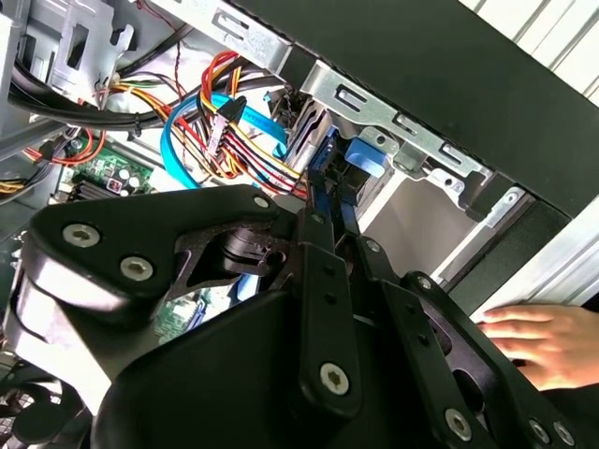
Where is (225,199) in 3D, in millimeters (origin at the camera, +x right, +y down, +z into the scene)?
(-20, -6, 103)

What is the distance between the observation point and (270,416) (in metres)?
0.061

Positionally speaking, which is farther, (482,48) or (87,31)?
(87,31)

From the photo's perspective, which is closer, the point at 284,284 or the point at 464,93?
the point at 284,284

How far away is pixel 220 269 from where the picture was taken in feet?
0.373

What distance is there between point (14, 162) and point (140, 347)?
331 mm

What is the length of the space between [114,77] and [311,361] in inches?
10.00

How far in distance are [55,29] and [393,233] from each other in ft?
0.928

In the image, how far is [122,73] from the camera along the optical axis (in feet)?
0.906

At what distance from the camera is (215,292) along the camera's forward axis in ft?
1.205

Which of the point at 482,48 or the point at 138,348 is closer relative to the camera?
the point at 138,348

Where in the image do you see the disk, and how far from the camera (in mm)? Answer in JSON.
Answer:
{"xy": [360, 155], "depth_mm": 149}

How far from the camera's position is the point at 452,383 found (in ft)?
0.247

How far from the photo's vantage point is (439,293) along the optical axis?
0.385 ft

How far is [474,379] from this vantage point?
9.5 centimetres

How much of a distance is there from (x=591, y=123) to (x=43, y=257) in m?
0.168

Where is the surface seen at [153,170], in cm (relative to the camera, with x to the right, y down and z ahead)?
(-12.1, -4.4, 31.1)

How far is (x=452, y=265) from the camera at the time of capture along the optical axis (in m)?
0.167
